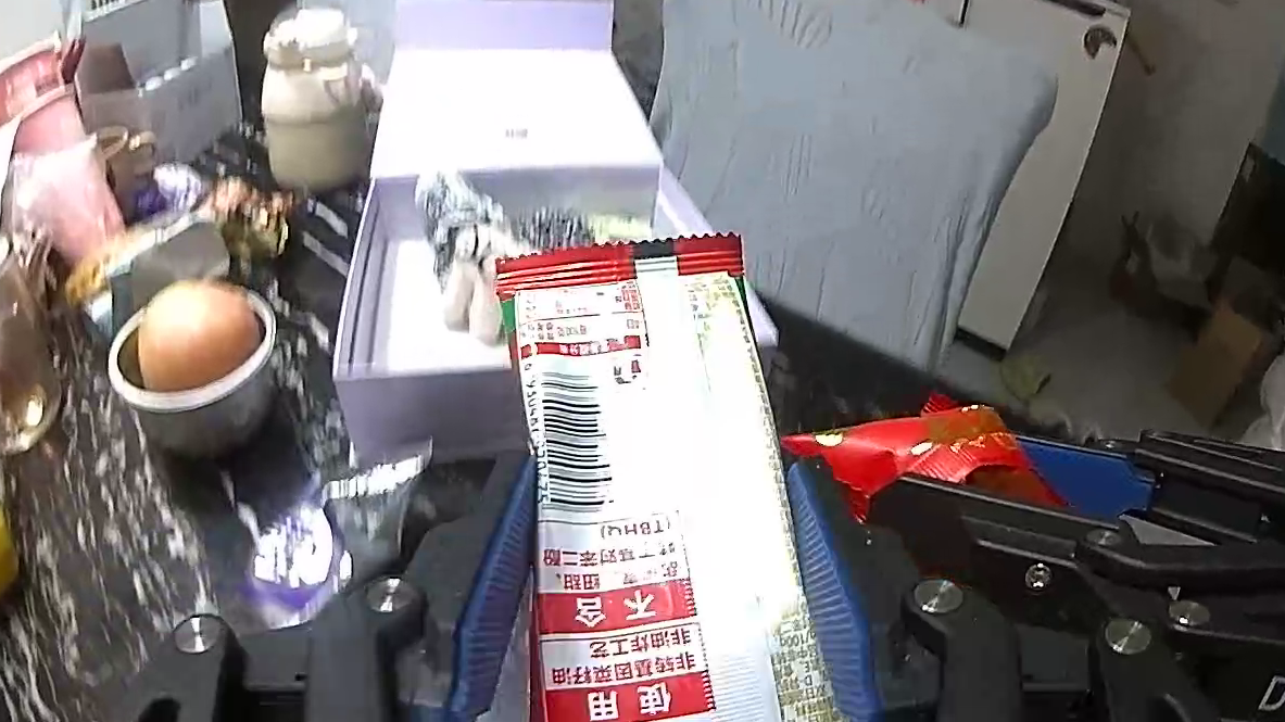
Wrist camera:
**Question:** Which vertical rule-of-thirds line is the small metal bowl near (210, 420) nearer to: right or left?
**Answer:** left

**Question:** With col = int(2 * x / width), which index would the small metal bowl near (210, 420) get, column 0 or column 1?
**Answer:** column 0

